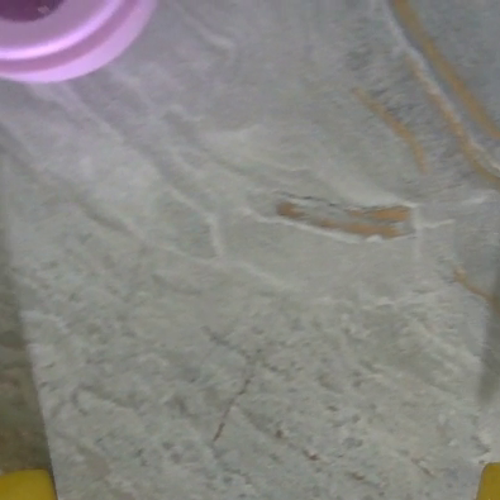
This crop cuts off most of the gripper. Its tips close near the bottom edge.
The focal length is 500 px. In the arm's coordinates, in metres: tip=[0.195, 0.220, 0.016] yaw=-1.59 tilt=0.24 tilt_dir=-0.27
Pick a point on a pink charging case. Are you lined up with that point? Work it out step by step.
Pink charging case: pixel (28, 41)
Spot straight below the gripper: (266, 480)
Error right in the image ≈ -0.029 m
Error up in the image ≈ 0.073 m
Image right, in the arm's axes = (cos(yaw), sin(yaw)) = (cos(-1.59), sin(-1.59)) = (-0.019, -1.000)
Image up, in the arm's axes = (-sin(yaw), cos(yaw)) = (1.000, -0.019)
Move = error right × image right + error up × image up = -0.029 × (-0.019, -1.000) + 0.073 × (1.000, -0.019) = (0.074, 0.028) m
Target = tip + move = (0.195, 0.220) + (0.074, 0.028) = (0.269, 0.248) m
Length of the move = √(0.074² + 0.028²) = 0.079 m
Lined up (within 0.02 m)? 0.079 ≥ 0.02, so no
